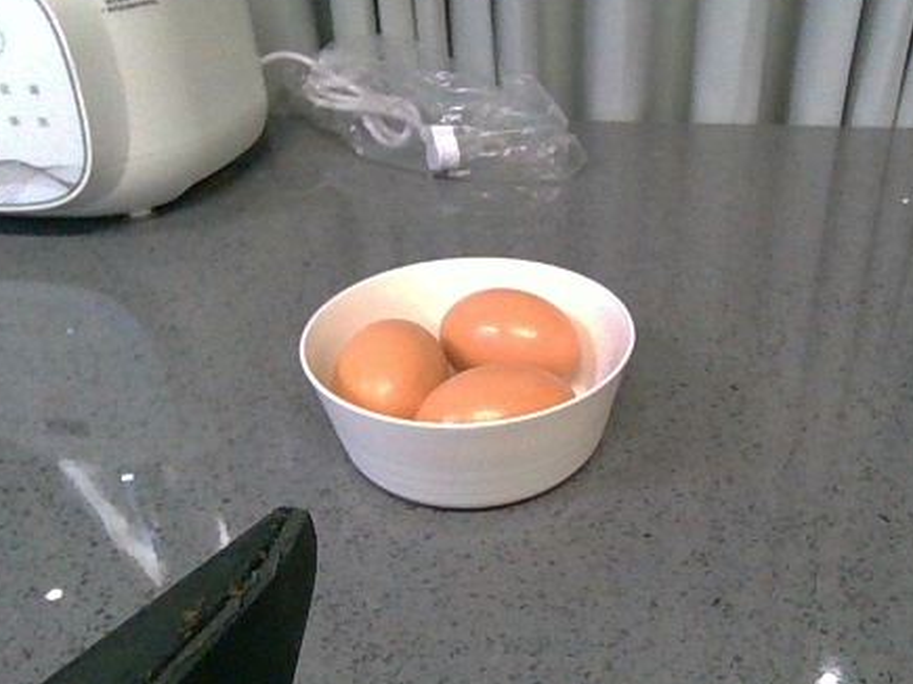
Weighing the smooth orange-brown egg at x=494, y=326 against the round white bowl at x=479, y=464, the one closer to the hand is the round white bowl.
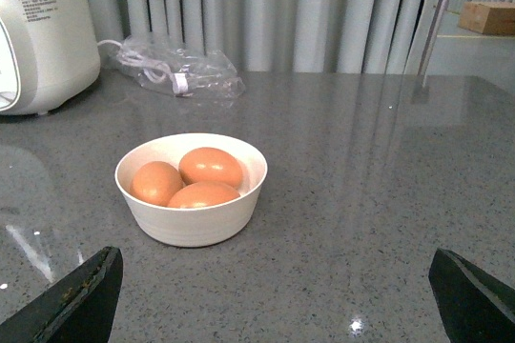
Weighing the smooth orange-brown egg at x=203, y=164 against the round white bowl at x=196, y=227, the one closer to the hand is the round white bowl.
